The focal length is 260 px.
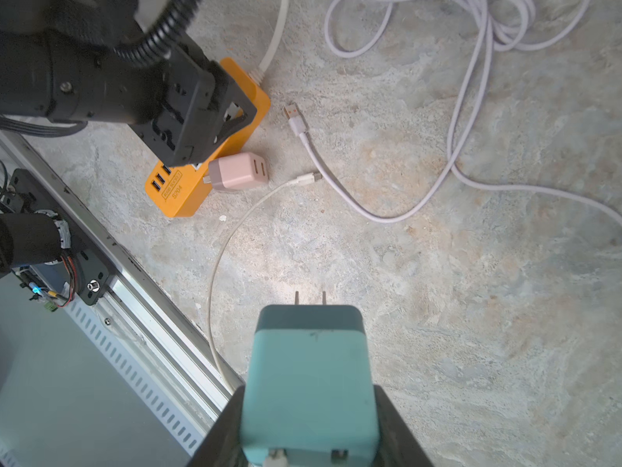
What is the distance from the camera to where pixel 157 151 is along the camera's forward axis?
7.74 inches

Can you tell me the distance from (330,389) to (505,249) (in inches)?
9.38

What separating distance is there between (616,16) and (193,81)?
0.313 metres

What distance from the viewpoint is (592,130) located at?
218 mm

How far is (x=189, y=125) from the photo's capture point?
0.610 feet

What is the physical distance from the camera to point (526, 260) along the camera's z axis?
23.5cm

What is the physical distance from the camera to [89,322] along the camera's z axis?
369 millimetres

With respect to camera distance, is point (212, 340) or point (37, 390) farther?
point (37, 390)

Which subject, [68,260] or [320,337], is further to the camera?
[68,260]

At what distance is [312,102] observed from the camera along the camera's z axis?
0.269 meters

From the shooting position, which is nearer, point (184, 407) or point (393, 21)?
point (393, 21)

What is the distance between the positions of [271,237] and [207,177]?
3.48 inches

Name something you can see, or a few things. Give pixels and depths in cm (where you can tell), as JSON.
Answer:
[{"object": "pink adapter", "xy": [238, 171], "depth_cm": 25.5}, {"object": "thin cream cable", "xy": [217, 263]}, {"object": "stone table", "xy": [511, 324], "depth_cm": 24.2}, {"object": "teal charger plug", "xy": [308, 363], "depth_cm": 7.9}]

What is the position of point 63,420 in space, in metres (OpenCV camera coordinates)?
(-0.404, 0.284, 0.402)

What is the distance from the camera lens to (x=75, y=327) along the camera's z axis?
1.234 feet

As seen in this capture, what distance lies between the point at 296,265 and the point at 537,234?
0.224 meters

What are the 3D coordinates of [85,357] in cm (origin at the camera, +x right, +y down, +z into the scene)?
(-33.9, 17.3, 37.7)

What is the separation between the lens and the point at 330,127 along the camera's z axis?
0.875 ft
